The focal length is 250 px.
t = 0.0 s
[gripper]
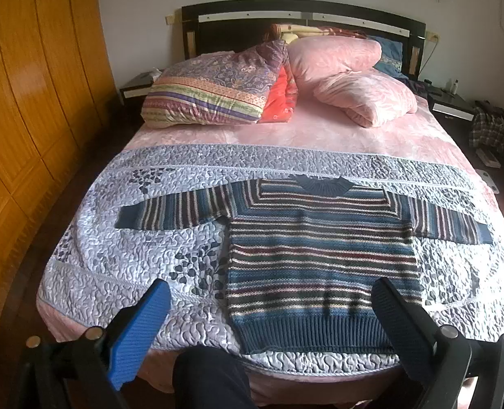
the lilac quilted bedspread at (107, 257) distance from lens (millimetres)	652
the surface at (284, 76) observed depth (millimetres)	1117
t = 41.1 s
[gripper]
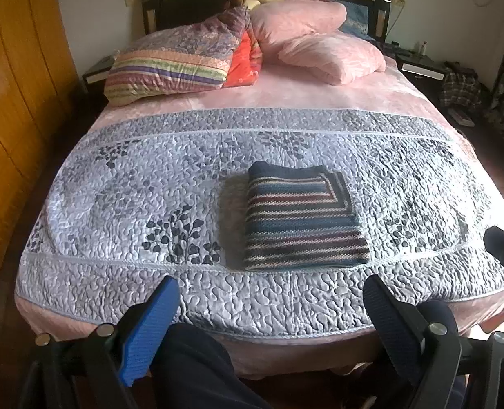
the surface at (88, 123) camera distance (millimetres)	1868
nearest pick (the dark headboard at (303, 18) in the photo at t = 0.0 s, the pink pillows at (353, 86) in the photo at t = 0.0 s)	pink pillows
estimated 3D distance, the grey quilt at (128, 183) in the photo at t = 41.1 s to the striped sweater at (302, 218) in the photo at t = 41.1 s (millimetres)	511
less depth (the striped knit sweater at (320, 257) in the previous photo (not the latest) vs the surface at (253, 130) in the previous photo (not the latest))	striped knit sweater at (320, 257) in the previous photo (not the latest)
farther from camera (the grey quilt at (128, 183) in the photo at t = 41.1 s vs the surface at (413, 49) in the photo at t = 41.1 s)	surface at (413, 49) in the photo at t = 41.1 s
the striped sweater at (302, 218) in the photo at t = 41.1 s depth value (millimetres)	561
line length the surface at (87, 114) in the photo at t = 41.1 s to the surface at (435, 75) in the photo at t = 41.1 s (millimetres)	3143
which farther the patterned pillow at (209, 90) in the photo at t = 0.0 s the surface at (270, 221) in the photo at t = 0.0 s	patterned pillow at (209, 90) in the photo at t = 0.0 s
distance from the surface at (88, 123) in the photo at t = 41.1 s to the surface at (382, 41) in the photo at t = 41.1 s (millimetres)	2640
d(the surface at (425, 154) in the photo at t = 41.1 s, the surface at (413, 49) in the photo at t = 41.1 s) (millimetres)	1667
